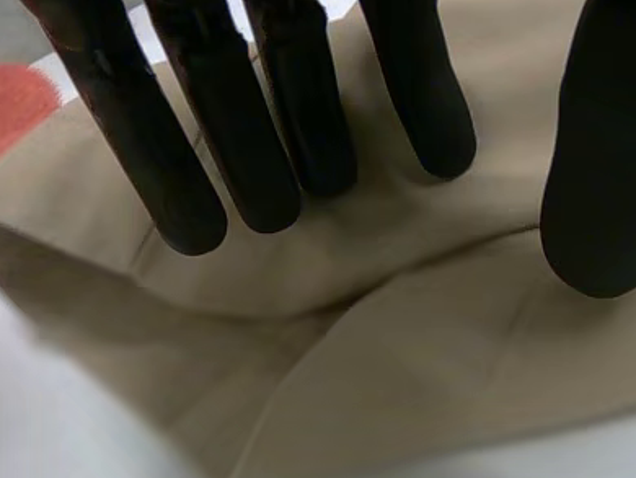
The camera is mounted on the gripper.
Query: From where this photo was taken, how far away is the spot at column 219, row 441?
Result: It's about 14.5 centimeters away.
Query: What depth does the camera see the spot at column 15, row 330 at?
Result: 21.6 centimeters.
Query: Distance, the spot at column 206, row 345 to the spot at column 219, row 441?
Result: It comes to 3.3 centimeters.
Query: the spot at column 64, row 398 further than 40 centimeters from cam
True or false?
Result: false
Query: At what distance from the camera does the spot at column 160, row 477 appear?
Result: Close to 14.4 centimeters.
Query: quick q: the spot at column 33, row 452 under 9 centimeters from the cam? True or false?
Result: false
